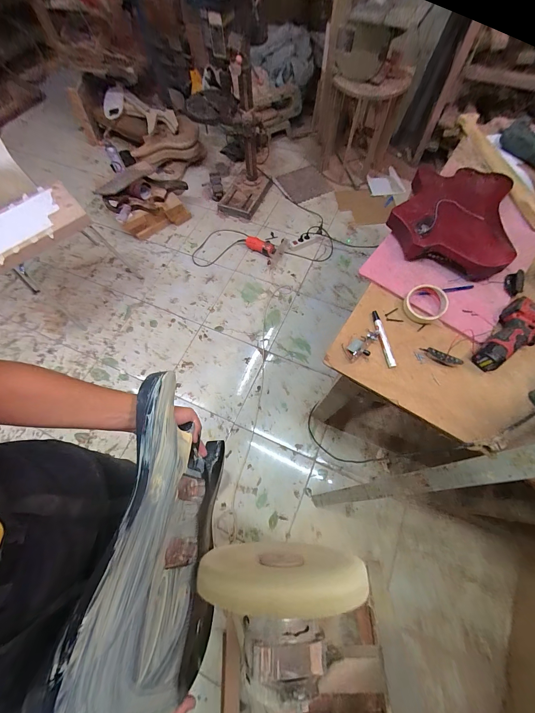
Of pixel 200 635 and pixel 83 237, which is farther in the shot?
pixel 83 237

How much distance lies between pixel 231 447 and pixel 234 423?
106mm

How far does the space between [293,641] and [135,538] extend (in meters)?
0.27

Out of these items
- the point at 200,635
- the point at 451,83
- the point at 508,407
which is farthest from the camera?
the point at 451,83

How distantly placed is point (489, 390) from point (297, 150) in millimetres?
2139

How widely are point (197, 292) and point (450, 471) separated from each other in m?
1.39

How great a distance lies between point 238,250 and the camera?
1650mm

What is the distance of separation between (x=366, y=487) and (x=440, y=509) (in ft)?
1.71

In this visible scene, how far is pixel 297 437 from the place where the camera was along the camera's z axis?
1228mm

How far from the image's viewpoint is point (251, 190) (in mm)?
1761

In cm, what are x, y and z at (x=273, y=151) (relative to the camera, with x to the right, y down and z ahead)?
(4.5, -150.0, 198.6)

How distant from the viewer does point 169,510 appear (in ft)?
1.30

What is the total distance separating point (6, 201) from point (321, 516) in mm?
1914

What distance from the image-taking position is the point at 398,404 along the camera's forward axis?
22.66 inches

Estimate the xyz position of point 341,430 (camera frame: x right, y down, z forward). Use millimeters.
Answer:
(341, 341, 1250)

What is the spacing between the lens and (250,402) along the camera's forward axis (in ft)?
4.26

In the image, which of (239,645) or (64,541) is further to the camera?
(239,645)

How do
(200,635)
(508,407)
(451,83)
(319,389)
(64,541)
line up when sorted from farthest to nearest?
(451,83)
(319,389)
(508,407)
(200,635)
(64,541)

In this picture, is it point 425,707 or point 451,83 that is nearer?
point 425,707

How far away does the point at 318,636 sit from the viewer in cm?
39.1

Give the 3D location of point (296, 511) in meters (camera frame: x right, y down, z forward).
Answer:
(0.117, 0.634, 1.110)

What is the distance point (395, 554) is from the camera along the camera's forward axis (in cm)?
102.5

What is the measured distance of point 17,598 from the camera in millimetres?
294
